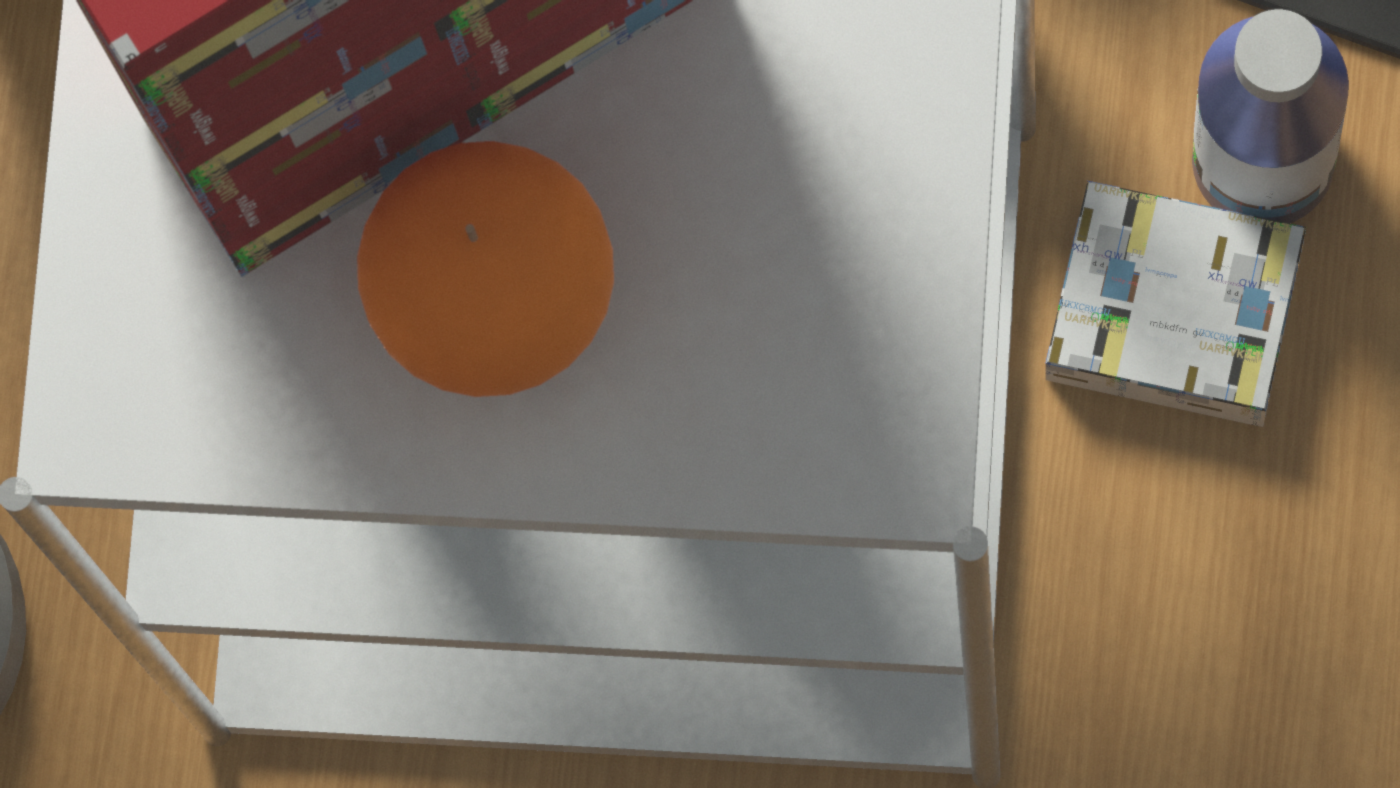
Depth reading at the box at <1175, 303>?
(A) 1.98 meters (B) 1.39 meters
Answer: A
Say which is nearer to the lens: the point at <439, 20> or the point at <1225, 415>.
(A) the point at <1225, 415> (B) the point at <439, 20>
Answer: B
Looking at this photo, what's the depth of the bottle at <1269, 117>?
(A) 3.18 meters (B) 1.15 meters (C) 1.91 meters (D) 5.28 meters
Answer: C
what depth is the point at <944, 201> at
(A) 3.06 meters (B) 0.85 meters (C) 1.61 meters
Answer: C
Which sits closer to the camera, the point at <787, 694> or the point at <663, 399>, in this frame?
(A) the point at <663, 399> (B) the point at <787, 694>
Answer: A
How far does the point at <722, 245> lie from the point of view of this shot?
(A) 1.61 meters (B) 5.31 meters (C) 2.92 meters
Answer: A
